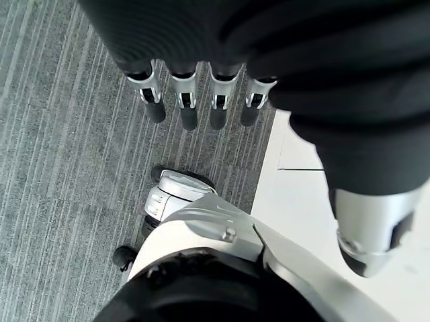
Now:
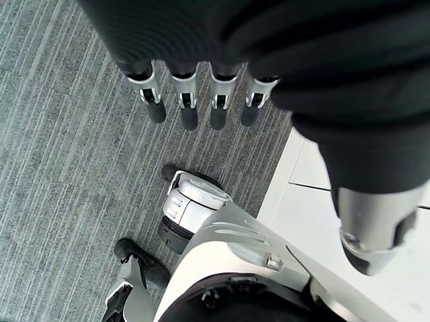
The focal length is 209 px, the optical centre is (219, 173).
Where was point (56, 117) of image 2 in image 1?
[37, 133]
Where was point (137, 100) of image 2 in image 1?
[117, 106]
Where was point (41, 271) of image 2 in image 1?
[41, 290]
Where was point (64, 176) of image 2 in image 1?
[52, 191]
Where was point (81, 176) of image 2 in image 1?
[69, 189]
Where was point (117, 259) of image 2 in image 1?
[117, 269]
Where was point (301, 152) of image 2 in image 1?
[285, 136]
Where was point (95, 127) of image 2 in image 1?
[77, 138]
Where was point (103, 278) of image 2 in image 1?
[105, 290]
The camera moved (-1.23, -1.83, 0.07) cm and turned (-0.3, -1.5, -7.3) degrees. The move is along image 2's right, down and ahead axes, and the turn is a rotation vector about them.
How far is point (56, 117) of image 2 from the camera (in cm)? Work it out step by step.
Match in image 1: (37, 133)
Lens distortion: small
Without the rotation = (37, 133) rotated by (0.3, 1.5, 7.3) degrees = (53, 111)
Shift in y = 111 − 117 = -6 px, too small to triangulate
Depth ≈ 55.3 cm
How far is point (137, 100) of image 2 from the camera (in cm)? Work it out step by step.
Match in image 1: (117, 106)
Lens distortion: small
Without the rotation = (117, 106) rotated by (0.3, 1.5, 7.3) degrees = (133, 94)
Shift in y = 94 − 100 = -6 px, too small to triangulate
Depth ≈ 57.6 cm
